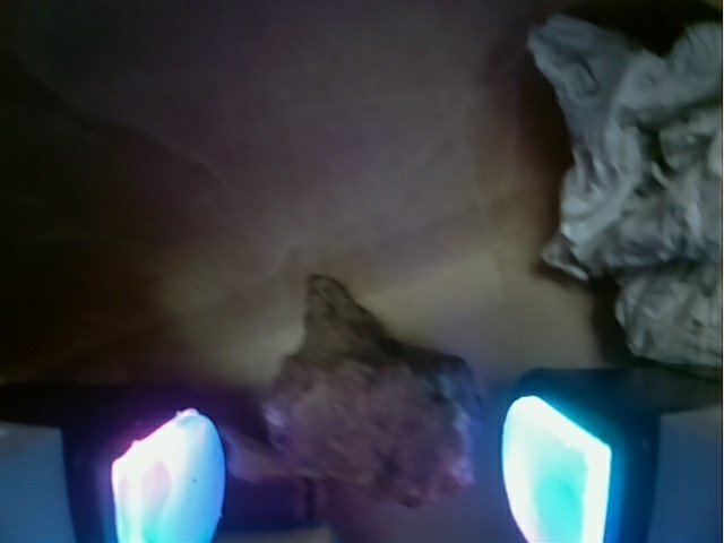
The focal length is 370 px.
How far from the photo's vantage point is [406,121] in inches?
2.59

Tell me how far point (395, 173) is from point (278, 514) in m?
0.072

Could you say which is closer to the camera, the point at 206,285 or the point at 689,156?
the point at 689,156

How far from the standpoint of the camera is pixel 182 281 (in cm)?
7.4

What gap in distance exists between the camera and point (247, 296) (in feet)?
0.255

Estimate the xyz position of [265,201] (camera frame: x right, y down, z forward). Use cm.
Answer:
(-1.4, -1.4, 6.8)

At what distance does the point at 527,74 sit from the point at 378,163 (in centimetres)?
3.0

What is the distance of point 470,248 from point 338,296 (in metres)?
0.029

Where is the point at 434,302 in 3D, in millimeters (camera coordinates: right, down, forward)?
(19, 5, 76)

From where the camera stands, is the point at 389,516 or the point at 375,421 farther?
the point at 389,516

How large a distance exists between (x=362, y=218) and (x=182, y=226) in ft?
0.110

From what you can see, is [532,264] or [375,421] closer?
[375,421]

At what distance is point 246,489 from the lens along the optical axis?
0.075 metres

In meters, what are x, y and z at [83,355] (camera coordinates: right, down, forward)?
(-0.057, 0.017, 0.078)

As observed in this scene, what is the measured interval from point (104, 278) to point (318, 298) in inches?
1.60

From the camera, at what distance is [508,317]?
0.074 metres

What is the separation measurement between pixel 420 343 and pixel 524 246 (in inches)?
1.15

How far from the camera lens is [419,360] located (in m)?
0.055

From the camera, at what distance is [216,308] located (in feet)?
0.257

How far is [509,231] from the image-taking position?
76 mm

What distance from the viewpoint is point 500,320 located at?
7.4 centimetres
